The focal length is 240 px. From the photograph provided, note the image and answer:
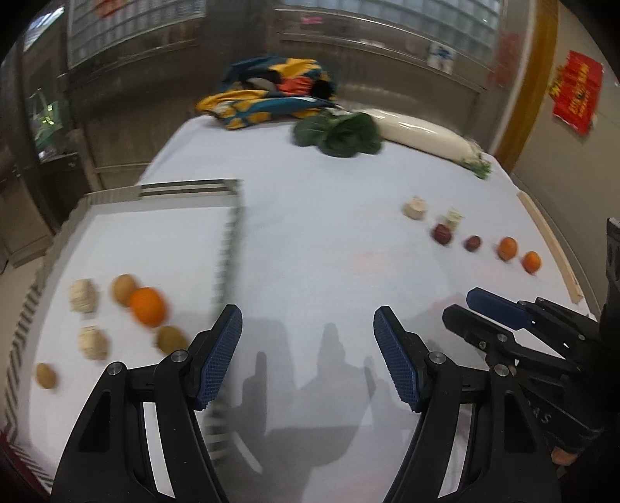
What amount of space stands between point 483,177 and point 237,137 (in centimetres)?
53.8

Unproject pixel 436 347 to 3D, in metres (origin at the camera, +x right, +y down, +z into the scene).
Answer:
(0.111, 0.082, 0.173)

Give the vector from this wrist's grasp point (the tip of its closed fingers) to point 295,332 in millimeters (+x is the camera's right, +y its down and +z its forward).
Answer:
(-9, 26, 44)

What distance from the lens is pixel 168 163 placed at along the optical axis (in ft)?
1.068

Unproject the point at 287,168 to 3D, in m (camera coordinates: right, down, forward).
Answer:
(-0.028, -0.121, 0.327)

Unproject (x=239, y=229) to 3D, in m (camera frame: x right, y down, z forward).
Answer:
(-0.070, -0.024, 0.239)

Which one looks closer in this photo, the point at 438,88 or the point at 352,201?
the point at 352,201

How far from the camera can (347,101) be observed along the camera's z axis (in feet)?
1.880

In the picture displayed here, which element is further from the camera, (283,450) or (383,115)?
(383,115)

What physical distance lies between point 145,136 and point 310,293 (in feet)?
2.812

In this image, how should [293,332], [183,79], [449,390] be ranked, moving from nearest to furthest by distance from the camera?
[449,390] < [293,332] < [183,79]

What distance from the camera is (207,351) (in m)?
0.078

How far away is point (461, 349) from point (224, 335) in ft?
0.655

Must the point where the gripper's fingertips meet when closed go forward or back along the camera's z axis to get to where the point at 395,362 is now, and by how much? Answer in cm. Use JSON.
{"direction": "back", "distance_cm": 4.6}

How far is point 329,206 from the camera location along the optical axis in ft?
0.914

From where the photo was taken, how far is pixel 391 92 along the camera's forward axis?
0.533m

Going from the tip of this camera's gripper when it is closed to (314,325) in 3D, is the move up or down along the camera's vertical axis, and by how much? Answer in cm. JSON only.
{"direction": "down", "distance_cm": 2.2}

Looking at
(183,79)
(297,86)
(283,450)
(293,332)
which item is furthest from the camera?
(183,79)

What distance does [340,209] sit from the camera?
0.276 metres

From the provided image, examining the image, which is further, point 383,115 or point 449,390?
point 383,115

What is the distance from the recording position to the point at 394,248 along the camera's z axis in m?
0.244

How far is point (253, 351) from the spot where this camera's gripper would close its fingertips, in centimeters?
6.2

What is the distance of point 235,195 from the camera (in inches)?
9.54

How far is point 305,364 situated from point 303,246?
11.5 cm

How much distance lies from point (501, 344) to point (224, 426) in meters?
0.176

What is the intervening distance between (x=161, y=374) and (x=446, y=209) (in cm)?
37.4

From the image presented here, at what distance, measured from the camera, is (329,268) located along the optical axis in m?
0.219
